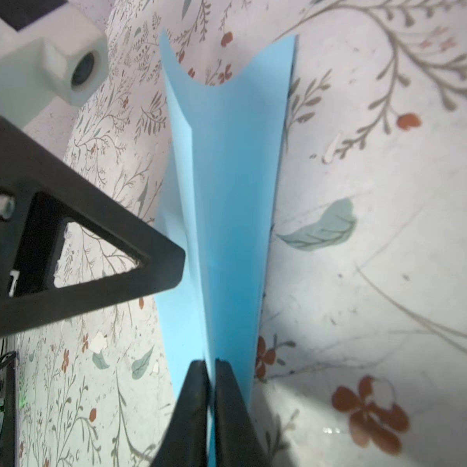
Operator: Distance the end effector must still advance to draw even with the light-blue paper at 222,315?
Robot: 14 mm or so.
